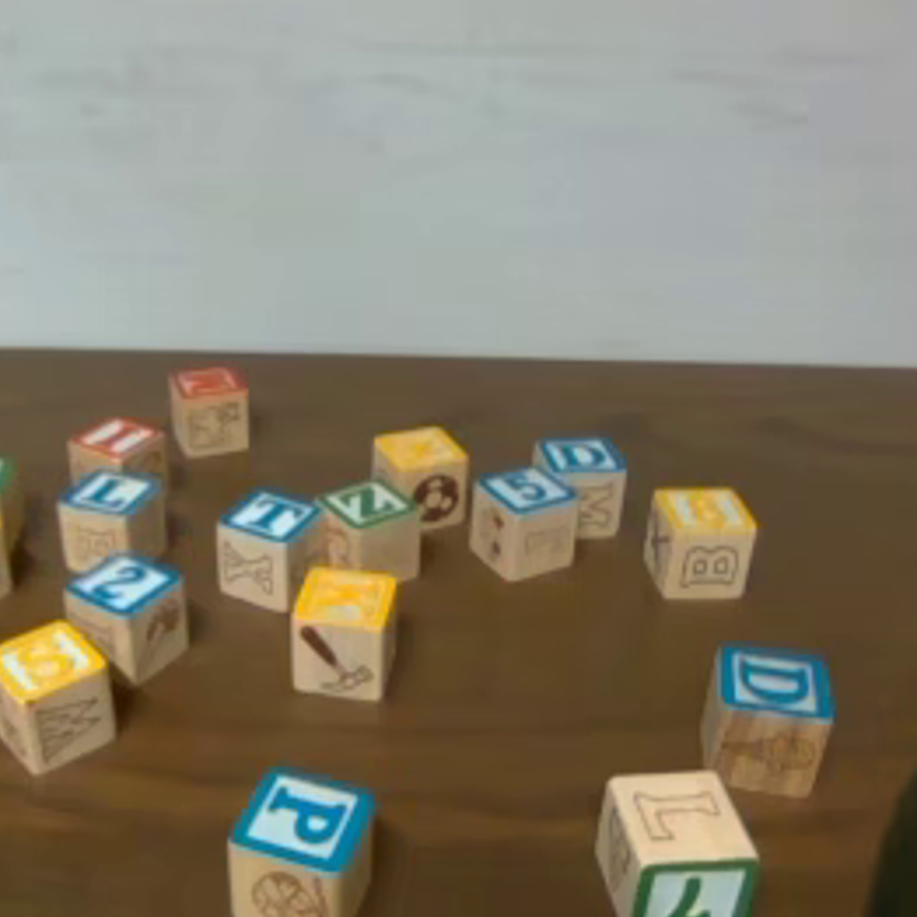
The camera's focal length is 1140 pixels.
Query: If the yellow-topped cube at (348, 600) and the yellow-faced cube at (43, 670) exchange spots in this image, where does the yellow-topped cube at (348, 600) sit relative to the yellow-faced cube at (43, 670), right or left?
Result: left
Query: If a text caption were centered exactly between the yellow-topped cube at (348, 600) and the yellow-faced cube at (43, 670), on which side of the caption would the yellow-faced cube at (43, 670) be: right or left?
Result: left
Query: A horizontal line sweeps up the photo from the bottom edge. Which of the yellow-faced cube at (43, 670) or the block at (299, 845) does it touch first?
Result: the block
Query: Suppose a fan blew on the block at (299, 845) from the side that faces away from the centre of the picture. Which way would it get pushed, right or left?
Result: right
